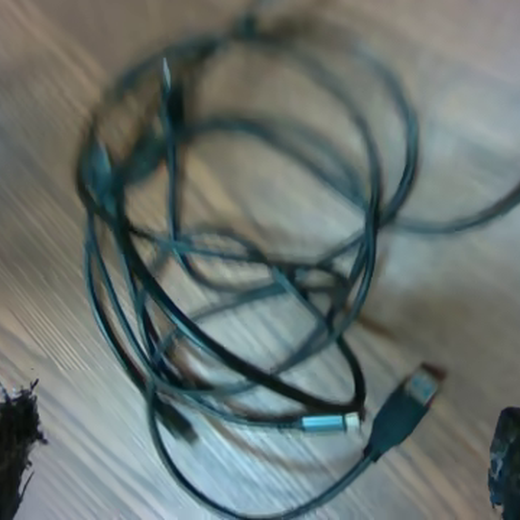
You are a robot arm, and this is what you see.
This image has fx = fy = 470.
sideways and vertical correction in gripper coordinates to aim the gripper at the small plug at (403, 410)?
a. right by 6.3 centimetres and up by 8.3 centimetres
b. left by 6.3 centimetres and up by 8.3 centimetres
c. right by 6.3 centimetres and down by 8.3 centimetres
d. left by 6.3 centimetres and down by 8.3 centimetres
c
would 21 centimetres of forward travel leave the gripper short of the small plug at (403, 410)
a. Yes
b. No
b
